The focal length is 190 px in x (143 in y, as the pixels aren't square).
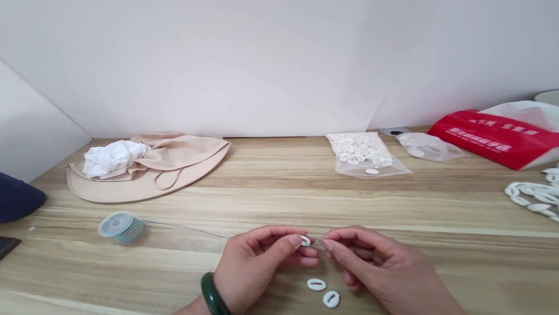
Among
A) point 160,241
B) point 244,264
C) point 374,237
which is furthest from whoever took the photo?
point 160,241

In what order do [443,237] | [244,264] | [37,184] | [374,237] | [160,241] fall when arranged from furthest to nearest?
1. [37,184]
2. [443,237]
3. [160,241]
4. [374,237]
5. [244,264]

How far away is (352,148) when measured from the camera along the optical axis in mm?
415

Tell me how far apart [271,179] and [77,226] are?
364 mm

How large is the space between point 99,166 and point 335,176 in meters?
0.480

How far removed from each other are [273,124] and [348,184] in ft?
3.177

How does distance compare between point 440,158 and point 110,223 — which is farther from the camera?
point 440,158

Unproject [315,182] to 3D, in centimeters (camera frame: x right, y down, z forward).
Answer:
(6.3, 6.1, 36.2)

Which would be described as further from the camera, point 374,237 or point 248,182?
point 248,182

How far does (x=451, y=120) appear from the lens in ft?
1.481

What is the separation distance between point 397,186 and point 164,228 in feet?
1.305

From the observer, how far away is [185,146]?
1.362 ft

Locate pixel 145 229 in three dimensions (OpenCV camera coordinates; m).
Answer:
(-0.215, 0.157, 0.262)

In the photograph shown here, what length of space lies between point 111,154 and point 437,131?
694mm

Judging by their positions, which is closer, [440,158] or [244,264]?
[244,264]

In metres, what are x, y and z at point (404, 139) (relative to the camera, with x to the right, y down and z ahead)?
(0.253, -0.051, 0.453)

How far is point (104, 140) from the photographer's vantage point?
0.532m

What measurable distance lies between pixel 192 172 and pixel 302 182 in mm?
228

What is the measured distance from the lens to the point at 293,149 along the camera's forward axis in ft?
1.437

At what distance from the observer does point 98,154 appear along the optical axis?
324 mm

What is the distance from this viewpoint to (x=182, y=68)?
1.085 m

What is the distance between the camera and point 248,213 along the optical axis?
0.981 feet

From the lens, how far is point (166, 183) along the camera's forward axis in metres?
0.341
